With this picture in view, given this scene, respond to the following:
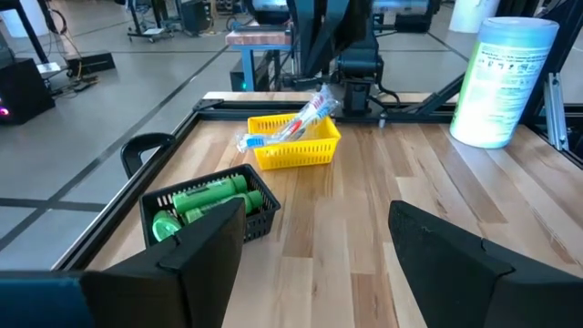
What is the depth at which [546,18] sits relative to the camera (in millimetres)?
520

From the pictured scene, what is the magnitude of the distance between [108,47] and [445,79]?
202.54 inches

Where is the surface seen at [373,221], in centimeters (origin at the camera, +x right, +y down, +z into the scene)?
(11.2, 7.7, 41.1)

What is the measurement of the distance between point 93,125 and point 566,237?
3223mm

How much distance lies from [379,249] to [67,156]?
2.656 metres

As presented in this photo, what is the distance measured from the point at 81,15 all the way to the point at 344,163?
6.854 metres

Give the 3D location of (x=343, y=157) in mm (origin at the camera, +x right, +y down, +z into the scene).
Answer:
(94, -18, 550)

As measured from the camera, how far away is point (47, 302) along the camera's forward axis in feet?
0.114

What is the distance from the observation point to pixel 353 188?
0.472 meters

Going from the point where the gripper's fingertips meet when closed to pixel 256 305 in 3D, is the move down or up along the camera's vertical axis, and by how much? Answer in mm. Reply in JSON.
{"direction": "down", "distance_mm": 129}

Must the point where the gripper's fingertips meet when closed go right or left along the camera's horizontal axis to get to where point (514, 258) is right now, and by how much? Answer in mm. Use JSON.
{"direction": "right", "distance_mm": 38}

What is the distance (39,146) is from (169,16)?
4.132 m

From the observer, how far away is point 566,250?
36.0cm

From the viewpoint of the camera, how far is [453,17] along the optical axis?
5160 millimetres

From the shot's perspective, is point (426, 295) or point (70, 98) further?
point (70, 98)

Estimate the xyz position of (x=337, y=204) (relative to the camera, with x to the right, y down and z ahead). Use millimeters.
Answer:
(66, 56, 442)

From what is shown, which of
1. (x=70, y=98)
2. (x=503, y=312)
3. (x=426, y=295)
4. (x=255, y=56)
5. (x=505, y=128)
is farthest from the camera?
(x=70, y=98)

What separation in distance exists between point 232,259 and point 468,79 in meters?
0.591

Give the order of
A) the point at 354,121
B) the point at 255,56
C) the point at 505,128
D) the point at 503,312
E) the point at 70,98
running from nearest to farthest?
the point at 503,312 → the point at 505,128 → the point at 354,121 → the point at 255,56 → the point at 70,98

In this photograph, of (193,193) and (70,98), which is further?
(70,98)

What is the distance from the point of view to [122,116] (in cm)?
284.0

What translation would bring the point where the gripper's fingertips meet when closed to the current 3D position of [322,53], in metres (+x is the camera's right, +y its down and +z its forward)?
(0.015, -0.119, 0.150)

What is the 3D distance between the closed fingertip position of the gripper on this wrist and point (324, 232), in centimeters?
29.6

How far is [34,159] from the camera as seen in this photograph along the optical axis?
2226 millimetres

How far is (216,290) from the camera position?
3.00 inches

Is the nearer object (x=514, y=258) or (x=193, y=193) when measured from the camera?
(x=514, y=258)

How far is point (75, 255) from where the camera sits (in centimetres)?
35.8
